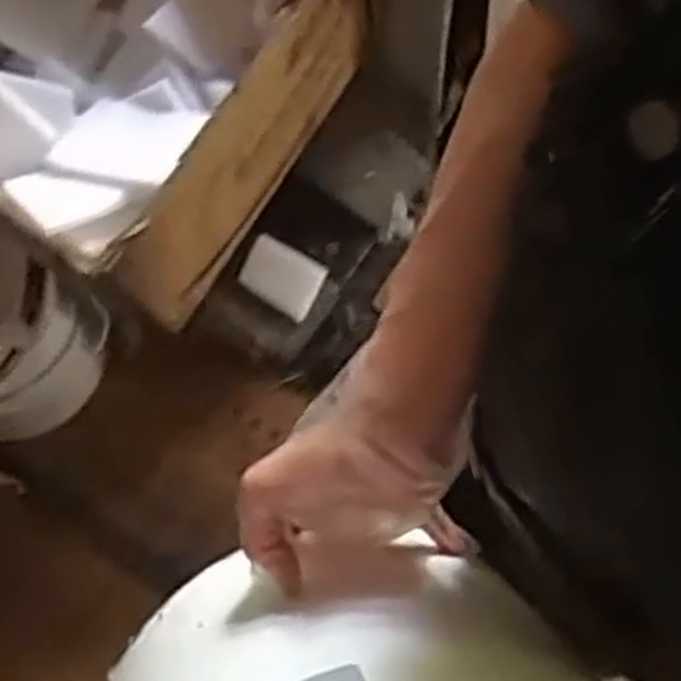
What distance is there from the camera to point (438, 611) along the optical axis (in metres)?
0.500

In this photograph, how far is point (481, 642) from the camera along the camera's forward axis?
1.567 feet

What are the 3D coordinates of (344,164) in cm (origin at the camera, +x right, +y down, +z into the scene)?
(0.5, -18.1, 104.2)

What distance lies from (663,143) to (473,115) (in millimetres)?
203

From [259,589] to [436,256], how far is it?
0.190 metres

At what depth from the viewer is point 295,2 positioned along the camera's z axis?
2.601 ft

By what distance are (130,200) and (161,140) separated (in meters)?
0.064

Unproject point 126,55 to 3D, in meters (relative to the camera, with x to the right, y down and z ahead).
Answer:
(-0.203, -0.272, 0.967)

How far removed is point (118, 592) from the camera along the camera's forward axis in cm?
148.5

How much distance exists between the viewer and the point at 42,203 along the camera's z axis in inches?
33.04

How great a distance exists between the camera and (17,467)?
1.384 meters

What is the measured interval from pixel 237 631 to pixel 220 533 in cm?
88.3

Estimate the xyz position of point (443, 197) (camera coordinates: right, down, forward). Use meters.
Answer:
(0.048, -0.066, 0.466)

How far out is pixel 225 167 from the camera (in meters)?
0.827

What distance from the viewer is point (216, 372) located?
1410mm

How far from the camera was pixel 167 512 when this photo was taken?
1.374m

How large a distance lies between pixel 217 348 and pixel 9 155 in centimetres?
54.8
